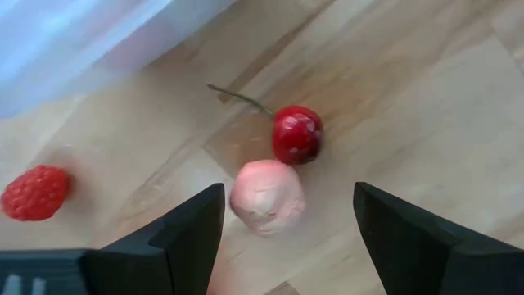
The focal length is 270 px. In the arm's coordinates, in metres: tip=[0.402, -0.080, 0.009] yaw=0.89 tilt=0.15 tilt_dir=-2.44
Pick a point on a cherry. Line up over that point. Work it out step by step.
Cherry: at (296, 135)
Spot straight below the gripper: (293, 192)
Error right in the picture ≈ 0.000 m
Error up in the picture ≈ 0.025 m
Picture right, in the arm's axes = (cos(yaw), sin(yaw)) = (cos(0.89), sin(0.89)) = (0.629, 0.777)
Picture up, in the arm's axes = (-sin(yaw), cos(yaw)) = (-0.777, 0.629)
Move = error right × picture right + error up × picture up = 0.000 × (0.629, 0.777) + 0.025 × (-0.777, 0.629) = (-0.019, 0.016) m
Target = tip + move = (0.402, -0.080) + (-0.019, 0.016) = (0.383, -0.064) m
Distance to move = √((-0.019)² + 0.016²) = 0.025 m
Lined up before the move (within 0.02 m)? 0.025 ≥ 0.02, so no
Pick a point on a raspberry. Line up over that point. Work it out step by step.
Raspberry: at (35, 192)
Spot straight below the gripper: (293, 192)
Error right in the picture ≈ -0.116 m
Error up in the picture ≈ -0.006 m
Picture right, in the arm's axes = (cos(yaw), sin(yaw)) = (cos(0.89), sin(0.89)) = (0.629, 0.777)
Picture up, in the arm's axes = (-sin(yaw), cos(yaw)) = (-0.777, 0.629)
Move = error right × picture right + error up × picture up = -0.116 × (0.629, 0.777) + (-0.006) × (-0.777, 0.629) = (-0.068, -0.094) m
Target = tip + move = (0.402, -0.080) + (-0.068, -0.094) = (0.334, -0.174) m
Distance to move = √((-0.068)² + (-0.094)²) = 0.116 m
Lined up before the move (within 0.02 m)? 0.116 ≥ 0.02, so no
